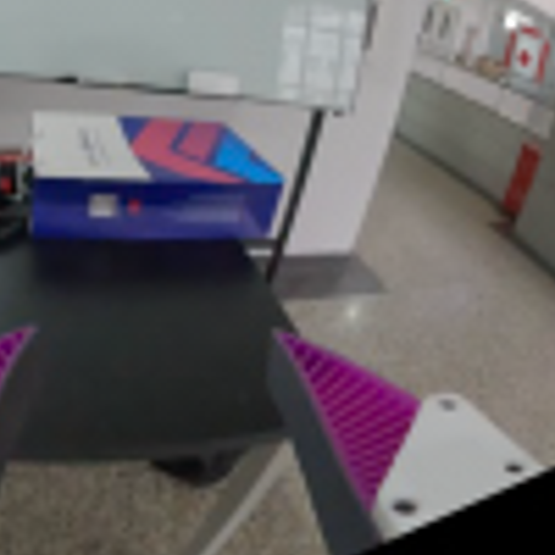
Estimate the distance from the camera to the dark table at column 91, row 341. (in inches)
=> 21.1 in
Please tell me whether the colourful box at column 158, row 185 or point column 352, row 302 is farther from the camera.
=> point column 352, row 302
Say the depth of point column 502, row 413. (in inches)
=> 71.8 in
What's the distance from my viewpoint to point column 541, row 63 (inches)?
=> 141.4 in
Measure the dark table at column 91, row 341 to the colourful box at column 158, row 185, straight line. (in inches)
=> 10.8 in
How far is it from point column 502, row 413 over to point column 541, row 63 (inches)?
=> 128.7 in
dist point column 47, row 296 to point column 30, row 274 (inches)?
=> 2.1 in
